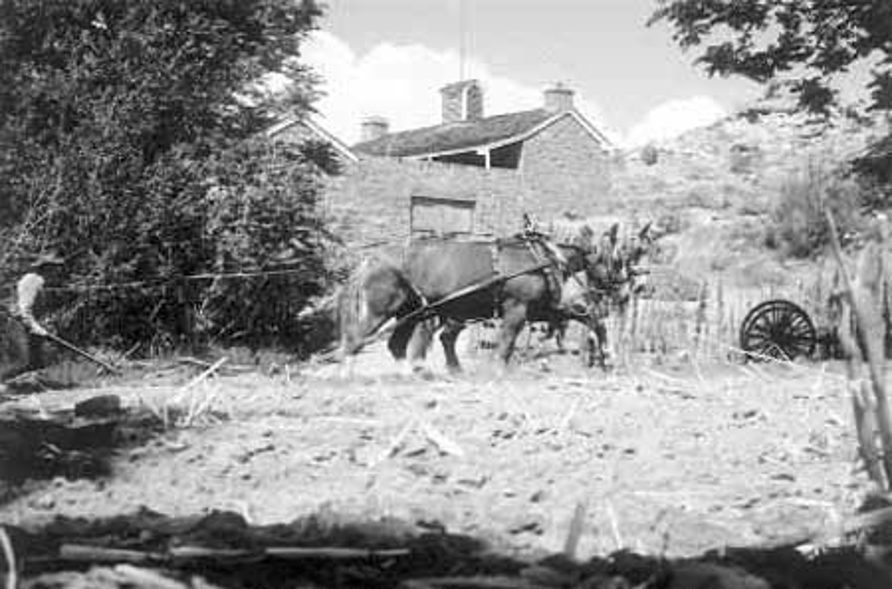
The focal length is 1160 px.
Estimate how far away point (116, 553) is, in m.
4.258
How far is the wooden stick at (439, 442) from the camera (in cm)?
712.1
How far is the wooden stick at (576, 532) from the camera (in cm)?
456.1
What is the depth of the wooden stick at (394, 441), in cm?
711.5
